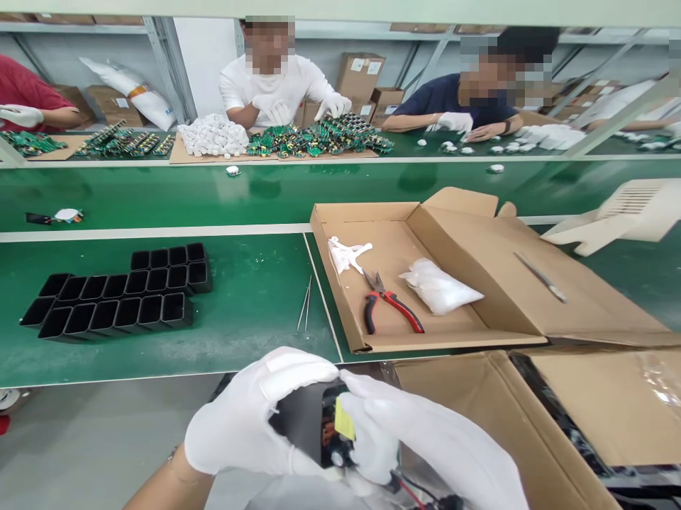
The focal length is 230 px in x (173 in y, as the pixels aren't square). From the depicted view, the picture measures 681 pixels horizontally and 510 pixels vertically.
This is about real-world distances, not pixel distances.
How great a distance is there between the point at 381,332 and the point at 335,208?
1.300 ft

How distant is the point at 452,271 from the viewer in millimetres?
542

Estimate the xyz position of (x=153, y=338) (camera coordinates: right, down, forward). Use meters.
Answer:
(-0.289, 0.179, 0.287)

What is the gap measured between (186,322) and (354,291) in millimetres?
307

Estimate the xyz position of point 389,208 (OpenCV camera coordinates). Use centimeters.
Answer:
(11.9, -16.3, 66.6)

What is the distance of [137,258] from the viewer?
31.5 cm

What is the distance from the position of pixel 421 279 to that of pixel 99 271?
1.844ft

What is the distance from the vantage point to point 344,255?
49.3cm

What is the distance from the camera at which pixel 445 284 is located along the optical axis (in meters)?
0.45

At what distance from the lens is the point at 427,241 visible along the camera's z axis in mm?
582

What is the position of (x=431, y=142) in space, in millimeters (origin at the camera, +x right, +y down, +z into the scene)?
(389, -680, 1205)

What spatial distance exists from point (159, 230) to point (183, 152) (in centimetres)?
50.1

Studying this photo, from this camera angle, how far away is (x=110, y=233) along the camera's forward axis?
1.234 ft

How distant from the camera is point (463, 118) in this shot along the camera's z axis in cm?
107.6

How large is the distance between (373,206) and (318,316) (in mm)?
431

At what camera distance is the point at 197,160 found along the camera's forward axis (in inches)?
26.18

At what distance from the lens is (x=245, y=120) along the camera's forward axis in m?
0.80

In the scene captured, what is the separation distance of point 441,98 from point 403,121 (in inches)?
8.21
